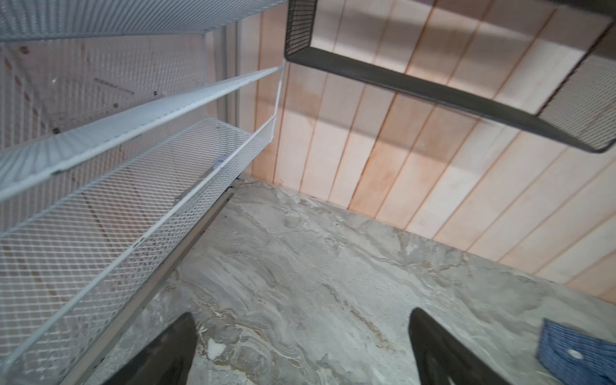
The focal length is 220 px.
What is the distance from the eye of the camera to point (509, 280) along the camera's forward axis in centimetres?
41.7

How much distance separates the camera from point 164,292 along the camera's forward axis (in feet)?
0.937

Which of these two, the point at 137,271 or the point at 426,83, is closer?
the point at 137,271

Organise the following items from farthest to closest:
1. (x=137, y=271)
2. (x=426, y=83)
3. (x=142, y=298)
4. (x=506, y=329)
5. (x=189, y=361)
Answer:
(x=506, y=329)
(x=426, y=83)
(x=142, y=298)
(x=137, y=271)
(x=189, y=361)

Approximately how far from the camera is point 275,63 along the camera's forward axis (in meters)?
0.379

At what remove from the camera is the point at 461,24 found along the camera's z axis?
295 millimetres

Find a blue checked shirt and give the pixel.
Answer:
(573, 354)

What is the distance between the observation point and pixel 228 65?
0.377 metres

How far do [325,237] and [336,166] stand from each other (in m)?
0.144

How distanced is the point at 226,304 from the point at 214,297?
1.9 cm

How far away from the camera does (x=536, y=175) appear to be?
371 millimetres

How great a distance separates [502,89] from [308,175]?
347 millimetres

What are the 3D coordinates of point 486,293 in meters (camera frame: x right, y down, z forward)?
(0.330, 0.160, 0.385)

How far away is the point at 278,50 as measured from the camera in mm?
367

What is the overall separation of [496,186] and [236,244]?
479mm

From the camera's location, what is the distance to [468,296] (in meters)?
0.373

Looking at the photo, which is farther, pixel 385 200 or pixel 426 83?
pixel 385 200

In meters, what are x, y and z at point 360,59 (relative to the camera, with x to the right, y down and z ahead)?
(0.093, -0.205, 0.342)
